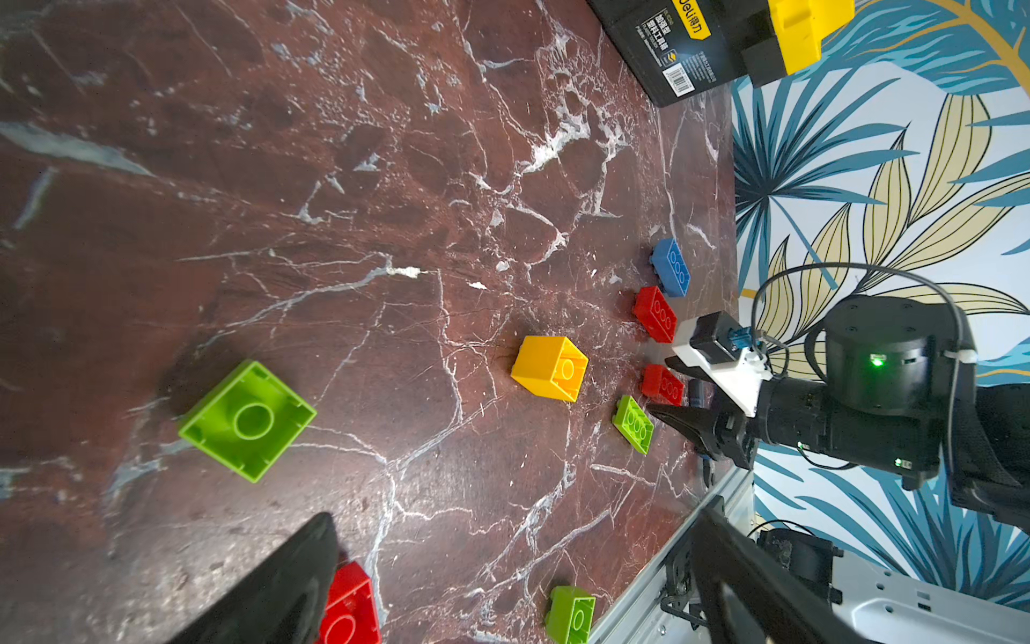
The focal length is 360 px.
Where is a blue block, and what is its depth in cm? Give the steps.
Pixel: (667, 258)
Endpoints: (659, 241), (681, 296)
Span in the image = √((681 - 659)² + (296 - 241)²) = 59 px
Real span ≈ 7.0 cm
Distance = focal length · real span / span in the image = 360 · 7.0 / 59 = 42.7 cm
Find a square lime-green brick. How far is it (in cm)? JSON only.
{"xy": [248, 419], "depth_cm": 14.2}
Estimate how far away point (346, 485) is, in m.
0.185
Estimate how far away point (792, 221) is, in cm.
67.1
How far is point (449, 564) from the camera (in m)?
0.227
